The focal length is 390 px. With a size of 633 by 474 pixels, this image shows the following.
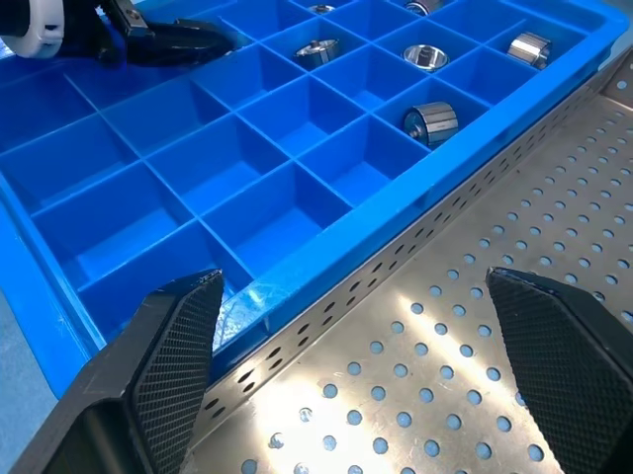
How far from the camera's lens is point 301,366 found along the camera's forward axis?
191mm

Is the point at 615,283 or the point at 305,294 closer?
the point at 305,294

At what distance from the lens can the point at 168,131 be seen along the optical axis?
0.26 metres

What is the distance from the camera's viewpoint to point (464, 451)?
17.2 cm

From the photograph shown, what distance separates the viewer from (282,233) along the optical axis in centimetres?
22.3

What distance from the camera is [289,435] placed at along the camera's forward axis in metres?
0.17

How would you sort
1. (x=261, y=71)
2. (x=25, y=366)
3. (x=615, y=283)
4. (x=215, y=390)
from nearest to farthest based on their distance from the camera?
(x=215, y=390)
(x=25, y=366)
(x=615, y=283)
(x=261, y=71)

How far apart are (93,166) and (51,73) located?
61 mm

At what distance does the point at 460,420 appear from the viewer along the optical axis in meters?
0.18

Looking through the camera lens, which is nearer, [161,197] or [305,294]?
[305,294]

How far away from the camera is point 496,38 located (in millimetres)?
281

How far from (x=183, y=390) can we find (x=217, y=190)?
0.18 metres

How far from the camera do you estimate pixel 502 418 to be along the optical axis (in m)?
0.18

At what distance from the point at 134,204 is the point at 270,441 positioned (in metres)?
0.14

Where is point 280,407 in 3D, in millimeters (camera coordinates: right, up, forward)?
(-14, -79, 180)

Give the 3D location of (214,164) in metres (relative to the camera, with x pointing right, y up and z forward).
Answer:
(-0.060, 0.045, 0.240)

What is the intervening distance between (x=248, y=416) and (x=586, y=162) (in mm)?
285

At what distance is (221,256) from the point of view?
18.9 centimetres

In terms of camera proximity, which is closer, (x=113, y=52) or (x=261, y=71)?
(x=113, y=52)

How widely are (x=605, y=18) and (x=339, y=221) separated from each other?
25.2 centimetres

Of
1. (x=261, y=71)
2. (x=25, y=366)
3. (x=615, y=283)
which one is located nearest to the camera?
(x=25, y=366)

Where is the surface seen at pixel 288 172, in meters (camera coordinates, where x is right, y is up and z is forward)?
(-0.012, 0.035, 0.209)

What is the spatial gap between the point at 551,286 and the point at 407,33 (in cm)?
26.8
